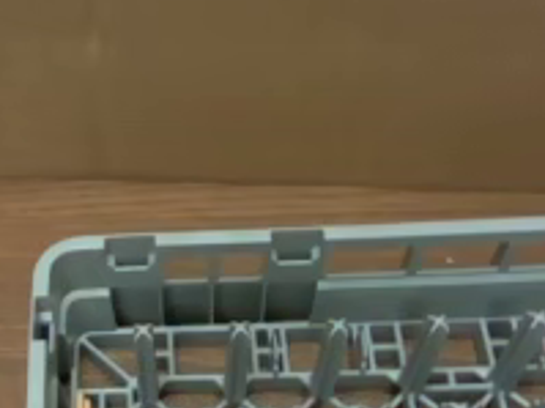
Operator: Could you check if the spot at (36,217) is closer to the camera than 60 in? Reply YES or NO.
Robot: YES
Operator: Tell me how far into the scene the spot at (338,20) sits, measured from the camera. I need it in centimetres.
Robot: From the lens, the spot at (338,20) is about 57.6 cm away.
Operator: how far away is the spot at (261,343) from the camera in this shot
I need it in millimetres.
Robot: From the lens, the spot at (261,343) is about 579 mm away.
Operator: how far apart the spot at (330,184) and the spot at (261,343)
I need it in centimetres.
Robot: The segment joining the spot at (330,184) and the spot at (261,343) has a length of 15.9 cm.
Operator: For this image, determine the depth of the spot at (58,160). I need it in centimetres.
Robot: The estimated depth of the spot at (58,160) from the camera is 66.6 cm.
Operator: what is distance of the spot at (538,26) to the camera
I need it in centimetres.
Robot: The distance between the lens and the spot at (538,26) is 58.2 cm.
